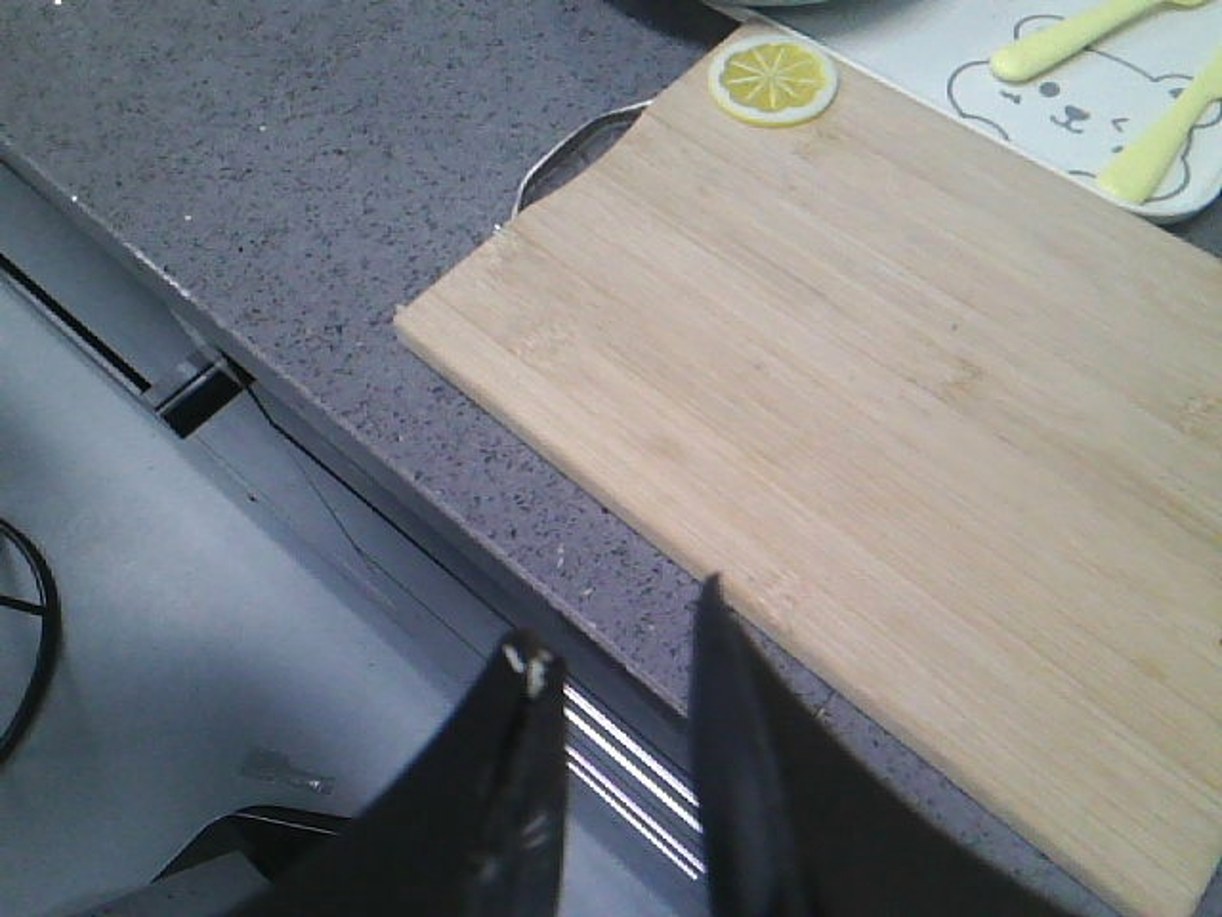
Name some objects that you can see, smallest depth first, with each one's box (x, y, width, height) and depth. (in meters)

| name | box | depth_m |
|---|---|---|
| wooden cutting board | [397, 65, 825, 852] | 0.347 |
| yellow plastic spoon | [1096, 48, 126, 155] | 0.413 |
| lemon slice | [708, 32, 130, 94] | 0.429 |
| white tray | [769, 0, 453, 222] | 0.437 |
| yellow plastic spoon | [989, 0, 218, 82] | 0.450 |

